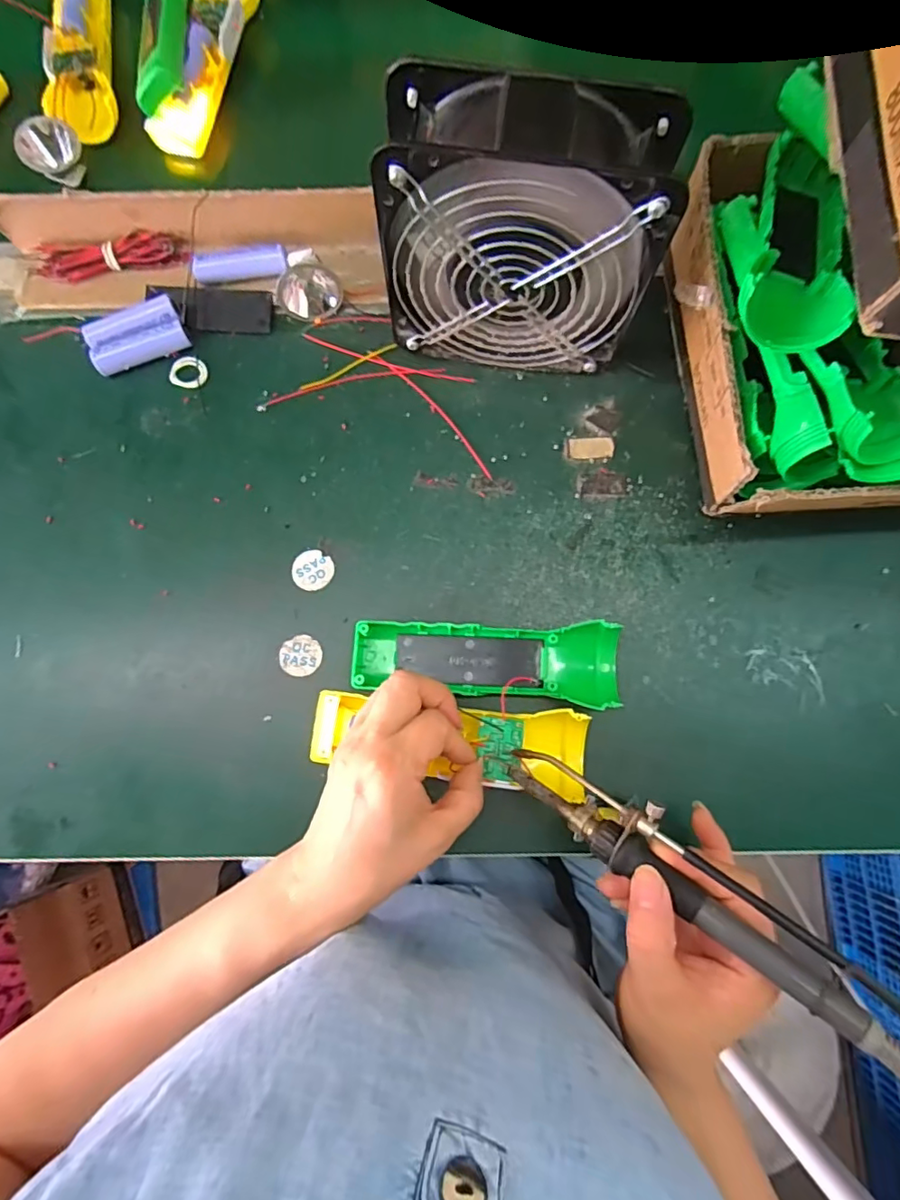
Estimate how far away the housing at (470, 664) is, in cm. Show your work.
Edges: (350, 664), (617, 664)
Real size ≈ 16.6 cm
Size in pixels = 617 - 350 = 267 px
Focal length ≈ 550 px
Distance = focal length * real size / size in pixels = 550 * 16.6 / 267 = 34.2 cm
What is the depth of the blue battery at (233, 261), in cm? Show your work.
Edges: (190, 271), (287, 259)
Real size ≈ 6.9 cm
Size in pixels = sqrt((287 - 190)^2 + (271 - 259)^2) = 98 px
Distance = focal length * real size / size in pixels = 550 * 6.9 / 98 = 38.7 cm
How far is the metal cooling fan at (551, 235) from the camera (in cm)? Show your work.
Edges: (373, 199), (686, 199)
Real size ≈ 18.3 cm
Size in pixels = 686 - 373 = 313 px
Distance = focal length * real size / size in pixels = 550 * 18.3 / 313 = 32.2 cm
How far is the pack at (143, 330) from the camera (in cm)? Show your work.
Edges: (88, 357), (181, 320)
Real size ≈ 7.1 cm
Size in pixels = sqrt((181 - 88)^2 + (357 - 320)^2) = 100 px
Distance = focal length * real size / size in pixels = 550 * 7.1 / 100 = 39.0 cm
